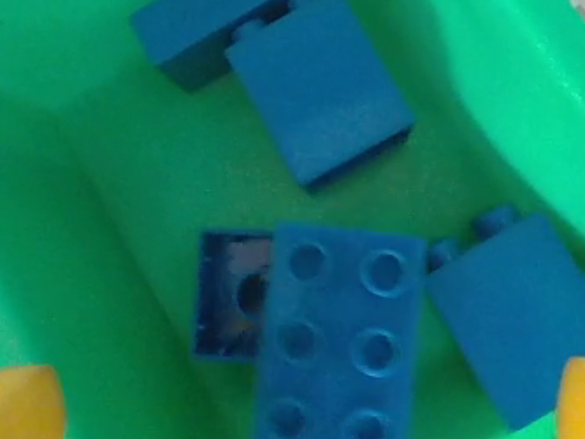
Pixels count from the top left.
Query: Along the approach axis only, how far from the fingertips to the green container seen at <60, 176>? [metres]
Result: 0.086 metres
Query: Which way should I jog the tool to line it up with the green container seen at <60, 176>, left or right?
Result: left
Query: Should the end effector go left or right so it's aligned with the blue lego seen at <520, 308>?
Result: right
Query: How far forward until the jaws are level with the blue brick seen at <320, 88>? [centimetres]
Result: 8.3 centimetres
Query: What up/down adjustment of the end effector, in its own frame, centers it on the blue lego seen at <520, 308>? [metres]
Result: down: 0.028 metres
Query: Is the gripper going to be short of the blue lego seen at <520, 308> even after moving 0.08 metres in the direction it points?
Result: no
